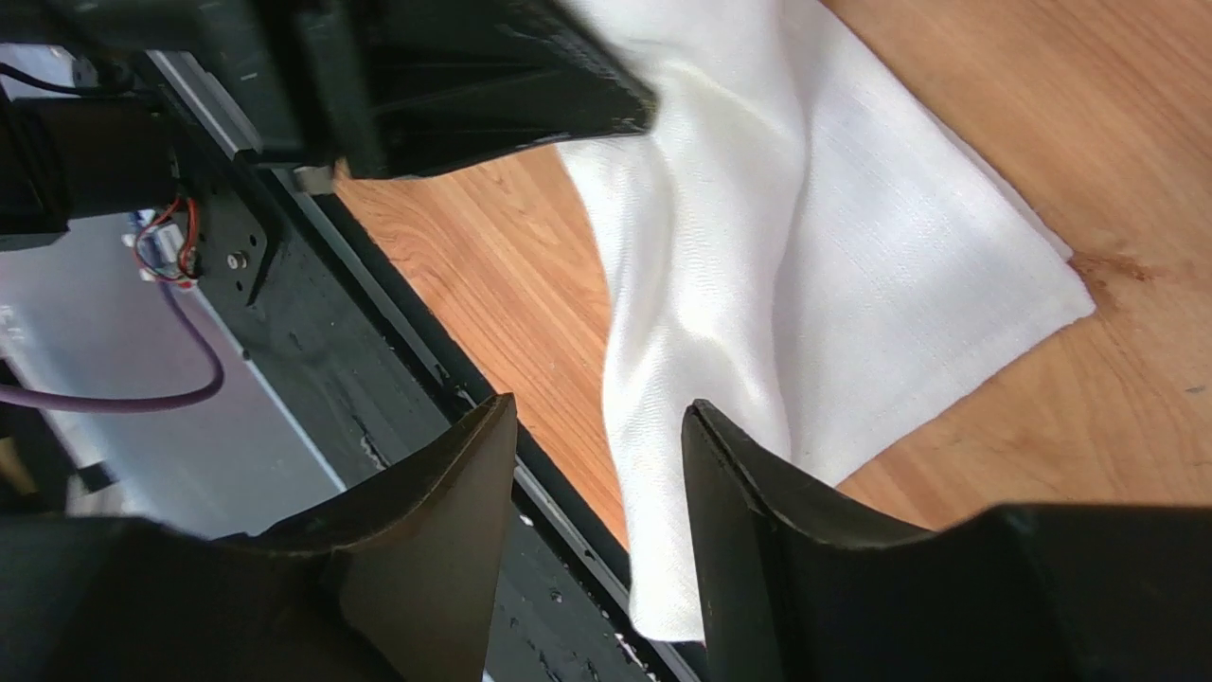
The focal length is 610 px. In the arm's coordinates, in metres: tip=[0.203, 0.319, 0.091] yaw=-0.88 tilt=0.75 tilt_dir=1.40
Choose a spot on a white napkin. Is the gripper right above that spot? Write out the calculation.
White napkin: at (839, 276)
Spot straight below the gripper: (705, 331)
Gap right in the image ≈ 0.039 m
Gap up in the image ≈ 0.021 m
Image right, in the arm's axes = (cos(yaw), sin(yaw)) = (cos(-0.88), sin(-0.88)) = (0.637, -0.771)
Image up, in the arm's axes = (-sin(yaw), cos(yaw)) = (0.771, 0.637)
Move = gap right × image right + gap up × image up = 0.039 × (0.637, -0.771) + 0.021 × (0.771, 0.637) = (0.041, -0.017) m
Target = tip + move = (0.203, 0.319) + (0.041, -0.017) = (0.244, 0.302) m
Length of the move = √(0.041² + (-0.017)²) = 0.044 m
Lined up (within 0.02 m)? 0.044 ≥ 0.02, so no
